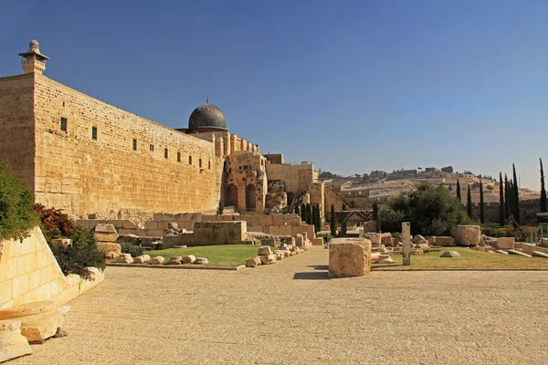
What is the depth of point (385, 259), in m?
10.539
